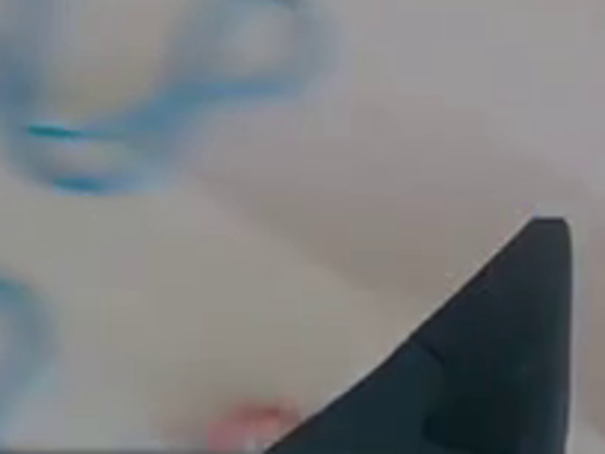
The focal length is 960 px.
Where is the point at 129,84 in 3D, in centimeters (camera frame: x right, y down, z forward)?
(-3.9, -3.4, 23.8)

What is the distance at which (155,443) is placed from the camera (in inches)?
9.35

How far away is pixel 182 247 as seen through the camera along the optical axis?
0.774 feet

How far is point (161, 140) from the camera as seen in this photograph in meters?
0.24

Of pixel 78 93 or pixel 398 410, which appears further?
pixel 78 93

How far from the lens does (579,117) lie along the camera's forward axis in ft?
0.72

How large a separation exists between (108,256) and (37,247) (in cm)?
1.6

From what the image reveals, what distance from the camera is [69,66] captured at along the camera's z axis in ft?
0.79

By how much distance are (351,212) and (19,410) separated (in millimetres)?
86

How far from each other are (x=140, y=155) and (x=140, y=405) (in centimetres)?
5.6

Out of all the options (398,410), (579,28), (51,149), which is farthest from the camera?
(51,149)

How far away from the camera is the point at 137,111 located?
23.7 cm

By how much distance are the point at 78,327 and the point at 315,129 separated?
0.07 metres

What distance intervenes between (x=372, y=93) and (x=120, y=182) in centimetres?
6.1

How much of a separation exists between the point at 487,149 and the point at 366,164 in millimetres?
29

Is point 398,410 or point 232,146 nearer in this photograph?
point 398,410

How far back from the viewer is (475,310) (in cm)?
8.1

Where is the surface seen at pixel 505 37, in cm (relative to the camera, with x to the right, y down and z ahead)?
(4.8, -4.5, 22.3)

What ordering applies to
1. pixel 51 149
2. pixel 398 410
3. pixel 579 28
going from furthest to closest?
1. pixel 51 149
2. pixel 579 28
3. pixel 398 410

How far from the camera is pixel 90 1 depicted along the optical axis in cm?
23.9

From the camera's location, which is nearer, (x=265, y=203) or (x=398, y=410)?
(x=398, y=410)

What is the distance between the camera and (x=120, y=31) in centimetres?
23.8

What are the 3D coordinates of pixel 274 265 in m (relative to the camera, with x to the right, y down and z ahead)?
(-0.005, 0.008, 0.232)
